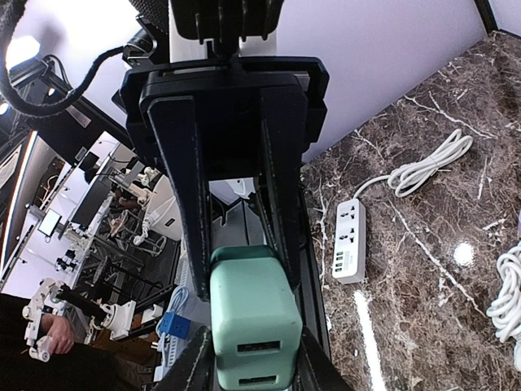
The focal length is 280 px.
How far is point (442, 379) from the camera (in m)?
0.248
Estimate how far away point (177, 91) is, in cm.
10.6
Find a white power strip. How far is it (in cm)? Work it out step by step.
Pixel: (350, 235)
Edges: (335, 241), (366, 242)
Size in the image = √((366 − 335)² + (242 − 241)²) = 31 px
True size ≈ 5.5 cm
Depth = focal length × true size ÷ size in the image = 280 × 5.5 ÷ 31 = 49.7 cm
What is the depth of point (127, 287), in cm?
300.3
